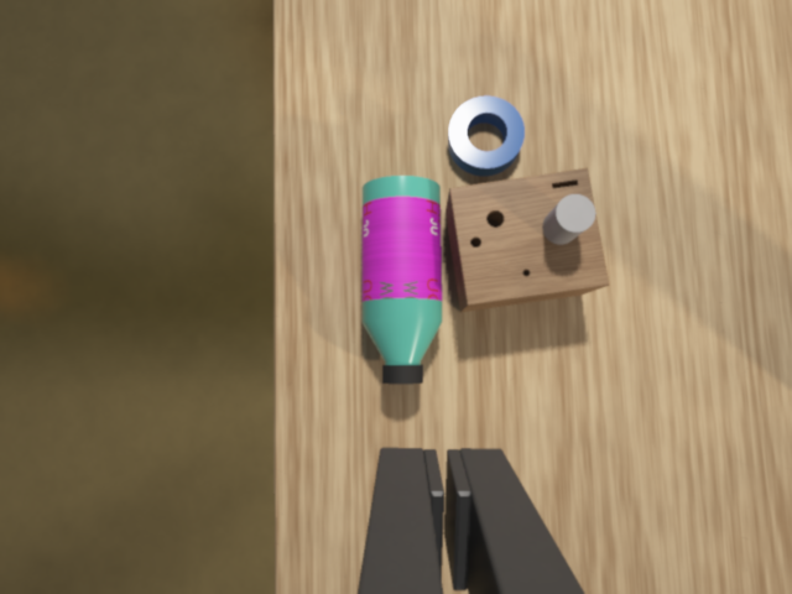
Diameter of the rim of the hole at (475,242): 0.8 cm
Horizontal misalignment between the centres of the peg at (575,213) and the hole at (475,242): 5.8 cm
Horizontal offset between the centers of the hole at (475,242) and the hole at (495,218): 2.1 cm
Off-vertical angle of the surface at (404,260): 85°
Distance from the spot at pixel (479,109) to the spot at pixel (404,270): 15.2 cm
